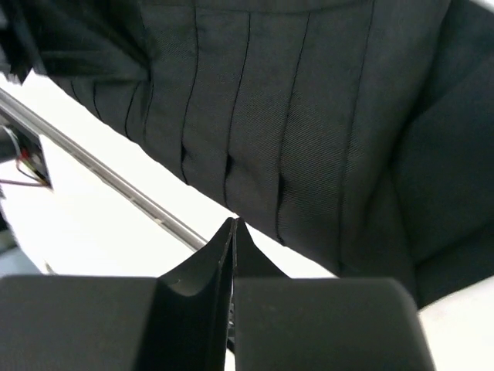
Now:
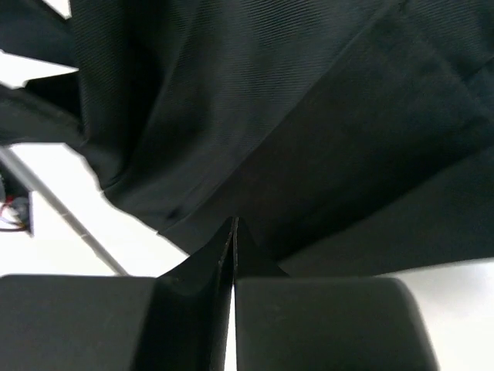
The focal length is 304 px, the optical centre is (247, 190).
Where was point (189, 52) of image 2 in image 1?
out of view
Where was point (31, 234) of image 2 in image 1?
[52, 190]
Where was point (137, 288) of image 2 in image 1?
on the gripper
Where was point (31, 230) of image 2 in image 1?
[51, 186]
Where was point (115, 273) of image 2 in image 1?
[122, 192]
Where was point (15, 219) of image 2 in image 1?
[34, 175]
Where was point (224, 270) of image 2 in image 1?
on the gripper
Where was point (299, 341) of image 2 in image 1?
on the gripper
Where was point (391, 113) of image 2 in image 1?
out of view
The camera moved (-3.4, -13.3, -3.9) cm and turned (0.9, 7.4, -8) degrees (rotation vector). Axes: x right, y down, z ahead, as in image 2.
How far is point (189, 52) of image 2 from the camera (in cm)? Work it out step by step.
Match in image 1: out of view, so can't triangulate
Estimated depth ≈ 15.7 cm
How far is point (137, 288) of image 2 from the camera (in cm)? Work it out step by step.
Match in image 1: it moves with the camera, so can't triangulate
Estimated depth ≈ 3.3 cm
